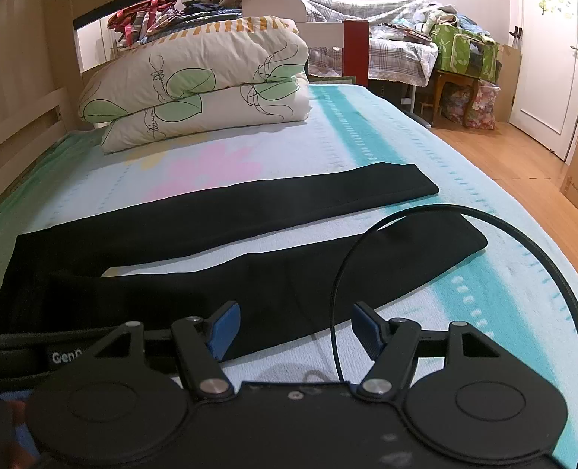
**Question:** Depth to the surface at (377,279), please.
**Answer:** The camera is 0.296 metres from the surface at (377,279).

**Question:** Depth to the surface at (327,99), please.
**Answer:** It's 0.869 metres away.

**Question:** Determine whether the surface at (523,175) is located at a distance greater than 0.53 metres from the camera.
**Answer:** Yes.

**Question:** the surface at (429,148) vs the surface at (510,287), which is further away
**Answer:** Looks like the surface at (429,148).

